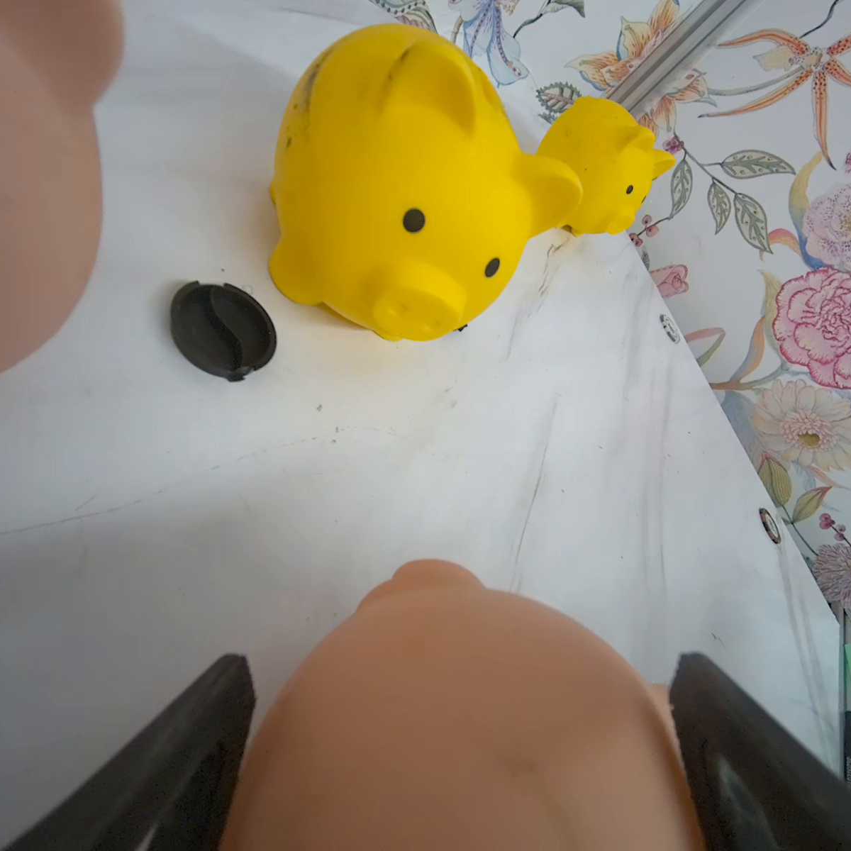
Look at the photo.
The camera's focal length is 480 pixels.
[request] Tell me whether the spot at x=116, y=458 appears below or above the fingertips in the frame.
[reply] The spot at x=116, y=458 appears above the fingertips in the frame.
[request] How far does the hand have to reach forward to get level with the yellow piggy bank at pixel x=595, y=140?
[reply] Still 41.7 cm.
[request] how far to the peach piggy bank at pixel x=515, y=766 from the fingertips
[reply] Estimated at 2.4 cm.
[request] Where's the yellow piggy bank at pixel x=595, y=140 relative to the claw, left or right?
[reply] Right, I think.
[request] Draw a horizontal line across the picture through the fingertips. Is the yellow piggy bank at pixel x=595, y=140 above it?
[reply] Yes.
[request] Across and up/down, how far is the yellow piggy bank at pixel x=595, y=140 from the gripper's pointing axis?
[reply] Move 11.6 cm to the right and 10.1 cm up.
